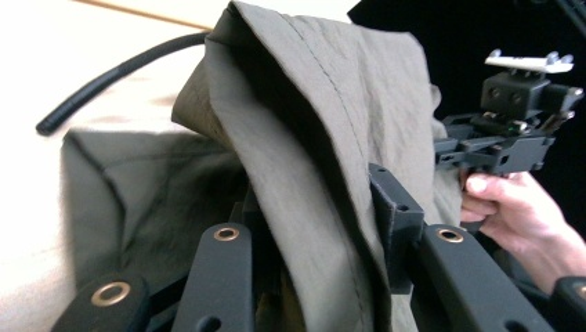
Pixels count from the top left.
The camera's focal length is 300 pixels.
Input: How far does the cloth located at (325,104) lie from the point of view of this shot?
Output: The cloth located at (325,104) sits 78 mm from the camera.
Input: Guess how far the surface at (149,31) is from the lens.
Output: Seen from the camera, the surface at (149,31) lies at a depth of 178 mm.
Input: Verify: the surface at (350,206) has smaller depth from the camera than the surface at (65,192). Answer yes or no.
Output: Yes.
